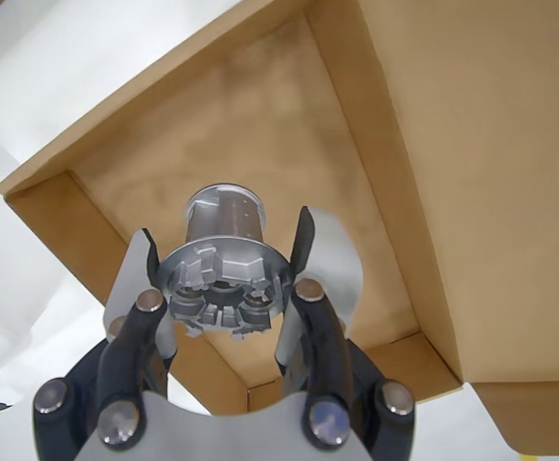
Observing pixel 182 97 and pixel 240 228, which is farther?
pixel 182 97

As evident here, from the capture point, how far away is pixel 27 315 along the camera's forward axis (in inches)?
10.54

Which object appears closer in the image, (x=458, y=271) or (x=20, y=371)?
(x=458, y=271)

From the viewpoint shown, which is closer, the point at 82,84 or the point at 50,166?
the point at 50,166

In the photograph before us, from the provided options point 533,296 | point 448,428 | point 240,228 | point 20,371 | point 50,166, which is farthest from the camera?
point 448,428

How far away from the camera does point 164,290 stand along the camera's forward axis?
4.18 inches

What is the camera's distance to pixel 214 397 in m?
0.27

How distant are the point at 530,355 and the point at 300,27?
26.1 centimetres

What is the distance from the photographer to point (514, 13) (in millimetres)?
95

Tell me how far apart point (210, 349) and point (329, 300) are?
0.773 ft

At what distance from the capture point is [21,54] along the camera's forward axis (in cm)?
15.9

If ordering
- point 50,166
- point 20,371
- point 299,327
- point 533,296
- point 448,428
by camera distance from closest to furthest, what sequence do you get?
1. point 299,327
2. point 50,166
3. point 533,296
4. point 20,371
5. point 448,428

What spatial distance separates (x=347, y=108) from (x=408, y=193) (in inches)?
2.66

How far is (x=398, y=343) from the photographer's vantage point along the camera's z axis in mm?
304

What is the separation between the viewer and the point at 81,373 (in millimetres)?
68

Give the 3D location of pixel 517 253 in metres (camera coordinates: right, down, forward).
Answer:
(0.124, 0.013, 0.159)

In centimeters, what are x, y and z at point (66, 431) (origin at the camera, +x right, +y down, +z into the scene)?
(-4.8, 4.6, 5.7)

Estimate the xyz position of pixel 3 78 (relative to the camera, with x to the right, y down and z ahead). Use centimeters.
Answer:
(-20.3, -11.2, 16.4)

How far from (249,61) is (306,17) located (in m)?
0.04

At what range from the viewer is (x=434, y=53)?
0.11 metres

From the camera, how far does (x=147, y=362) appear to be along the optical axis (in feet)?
0.23

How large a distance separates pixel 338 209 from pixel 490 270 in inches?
4.08

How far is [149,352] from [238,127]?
0.16m
